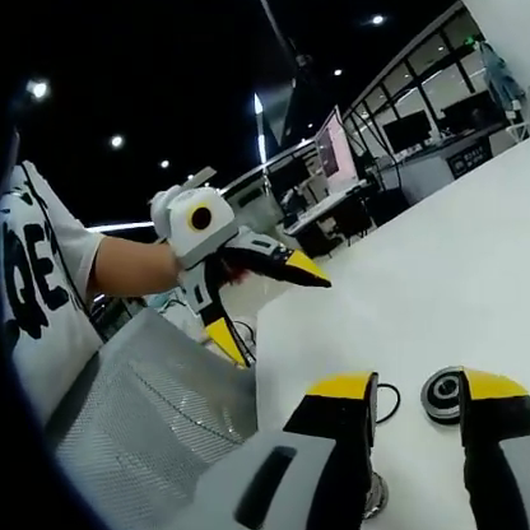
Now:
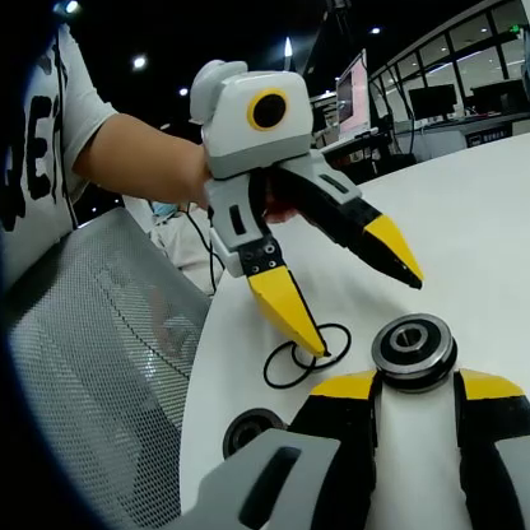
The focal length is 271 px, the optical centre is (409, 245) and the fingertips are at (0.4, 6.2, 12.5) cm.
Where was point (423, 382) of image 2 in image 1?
[458, 418]
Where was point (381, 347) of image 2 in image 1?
[428, 397]
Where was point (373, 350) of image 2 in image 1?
[422, 401]
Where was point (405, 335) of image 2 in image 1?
[444, 386]
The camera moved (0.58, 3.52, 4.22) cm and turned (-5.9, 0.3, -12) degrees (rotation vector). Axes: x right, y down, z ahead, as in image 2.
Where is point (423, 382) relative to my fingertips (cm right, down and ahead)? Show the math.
Match in image 1: (458, 418)
Lens distortion: too large to triangulate
Depth by eye ≈ 11.5 cm
Right of the camera ≈ 0.6 cm
Down from the camera ≈ 6.4 cm
From the fingertips = (right, down, depth) - fingertips = (0.6, 6.4, 11.5) - (0.4, 6.2, 12.5) = (0.2, 0.2, -1.0) cm
Between the fingers? yes
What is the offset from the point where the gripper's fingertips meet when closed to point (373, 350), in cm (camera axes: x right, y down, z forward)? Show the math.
Match in image 1: (422, 401)
Lens distortion: too large to triangulate
Depth by eye ≈ 13.2 cm
Right of the camera ≈ -1.9 cm
Down from the camera ≈ 5.5 cm
From the fingertips = (right, down, depth) - fingertips = (-1.9, 5.5, 13.2) - (0.4, 6.2, 12.5) = (-2.3, -0.7, 0.7) cm
Between the fingers? maybe
